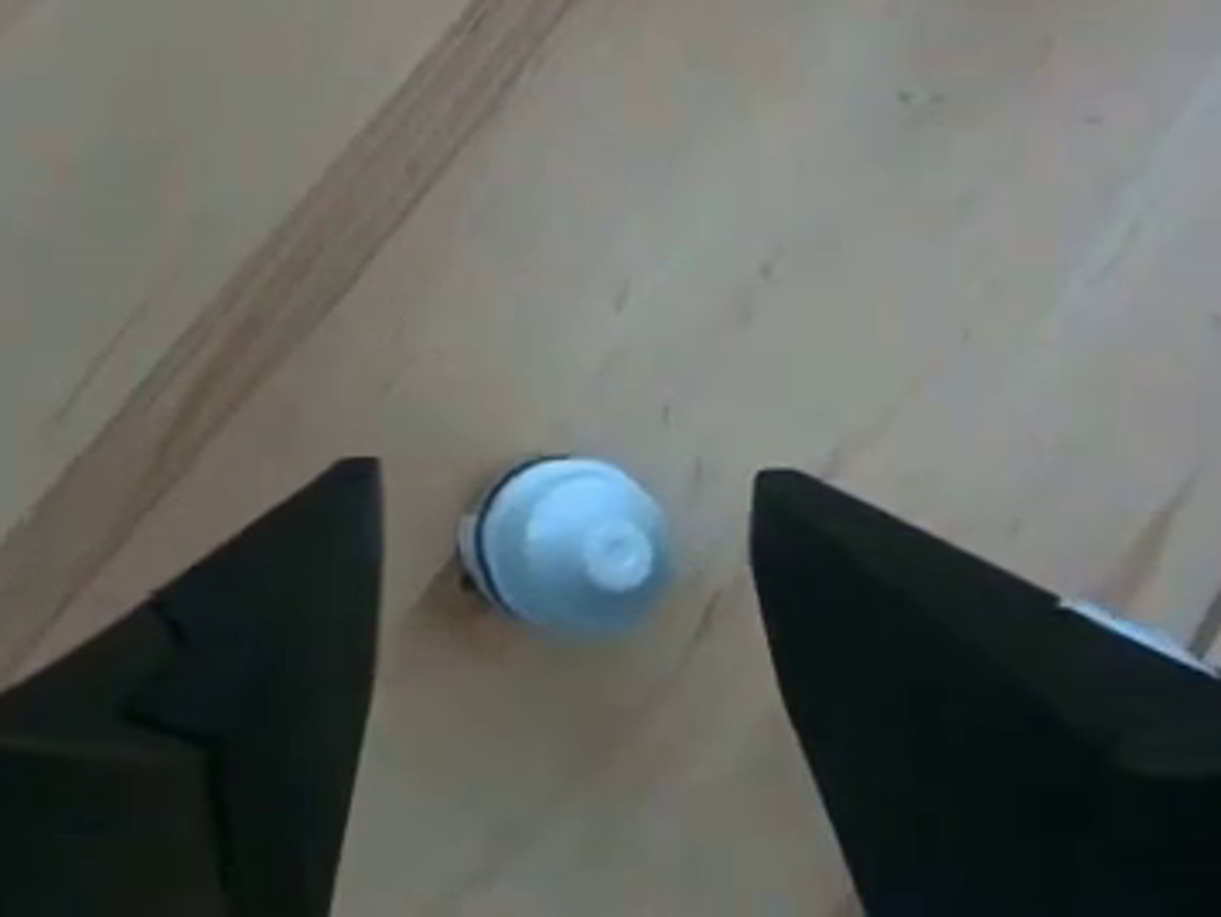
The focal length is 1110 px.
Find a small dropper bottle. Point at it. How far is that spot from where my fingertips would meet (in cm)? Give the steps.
Where the fingertips would meet: pixel (572, 510), depth ≈ 11.0 cm
Small dropper bottle: pixel (567, 547), depth ≈ 9.8 cm
Ahead = object depth - fingertip depth = 9.8 - 11.0 = -1.2 cm
Right of the fingertips ≈ -0.1 cm
Down from the fingertips ≈ 0.1 cm
Straight-line distance = sqrt(ahead^2 + right^2 + down^2) = sqrt((-1.2)^2 + (-0.1)^2 + 0.1^2) = 1.2 cm
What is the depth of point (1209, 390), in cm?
15.1
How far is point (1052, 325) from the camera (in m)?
0.15
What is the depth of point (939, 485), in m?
0.14
